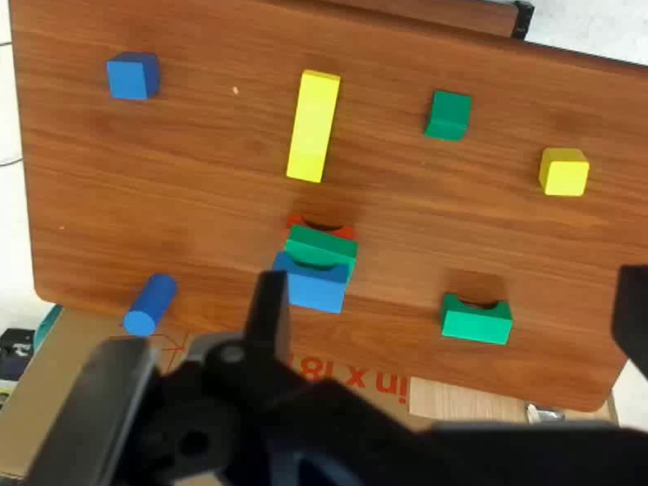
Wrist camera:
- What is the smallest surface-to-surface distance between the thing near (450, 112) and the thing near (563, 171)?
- 6.9 cm.
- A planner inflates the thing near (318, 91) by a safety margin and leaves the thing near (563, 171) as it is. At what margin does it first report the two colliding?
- 17.1 cm.
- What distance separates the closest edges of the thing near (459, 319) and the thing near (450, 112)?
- 15.4 cm.
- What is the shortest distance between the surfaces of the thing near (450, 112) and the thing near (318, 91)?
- 7.3 cm.
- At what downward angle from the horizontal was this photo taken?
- 58°.
